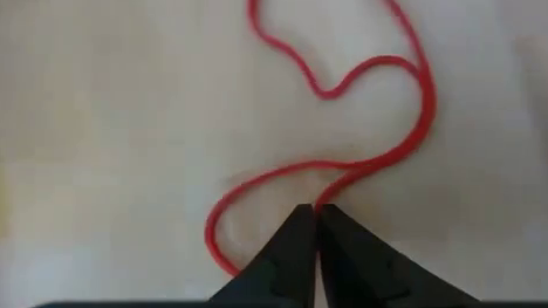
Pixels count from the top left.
[request] What's the depth to point column 516, row 75 in centimeters? Tell me briefly.
[reply] Looks like 7.1 cm.
[request] Estimate how far point column 267, row 35 lies from point column 516, row 75 in the physical scene. (Unit: centimeters) Tell me briefly.
[reply] Best guess: 5.1 cm.
[request] What's the camera's distance to point column 494, row 40 in centimeters? Answer in a sentence.
[reply] The camera is 7.1 cm from point column 494, row 40.
[request] Compare point column 451, row 187 with point column 127, row 266: which one is closer to the camera? Answer in a sentence.
[reply] Point column 451, row 187 is nearer the lens.
[request] Which is closer to where the photo was taken from, point column 88, row 254 or point column 267, row 35? Answer in a sentence.
[reply] Point column 267, row 35 is closer to the camera.
